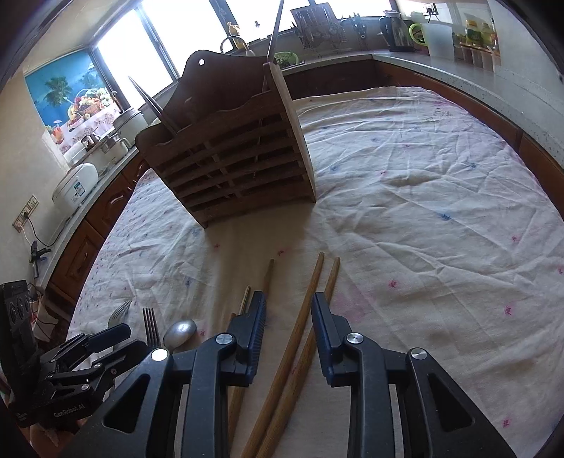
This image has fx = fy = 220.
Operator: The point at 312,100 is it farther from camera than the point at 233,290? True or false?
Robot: true
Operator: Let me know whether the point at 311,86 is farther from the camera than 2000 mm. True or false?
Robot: false
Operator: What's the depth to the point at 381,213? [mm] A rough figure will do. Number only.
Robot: 173
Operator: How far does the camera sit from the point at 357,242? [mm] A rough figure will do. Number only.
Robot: 164
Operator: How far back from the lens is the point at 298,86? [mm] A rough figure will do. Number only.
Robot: 888
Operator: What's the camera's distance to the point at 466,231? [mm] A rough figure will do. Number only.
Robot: 130
